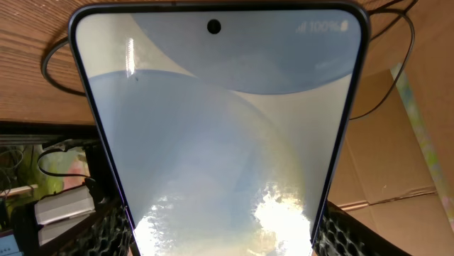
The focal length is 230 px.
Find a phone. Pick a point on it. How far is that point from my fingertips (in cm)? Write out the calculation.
Where the fingertips would meet: at (225, 210), depth ~ 9.5 cm
Phone: at (220, 81), depth ~ 6.5 cm
Ahead = object depth - fingertip depth = 6.5 - 9.5 = -3.0 cm
Right of the fingertips ~ -0.1 cm
Down from the fingertips ~ -4.7 cm
Straight-line distance = sqrt(ahead**2 + right**2 + down**2) = sqrt((-3.0)**2 + (-0.1)**2 + (-4.7)**2) = 5.6 cm
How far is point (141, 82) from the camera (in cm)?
6.6
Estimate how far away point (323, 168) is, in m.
0.078
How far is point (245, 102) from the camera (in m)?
0.068
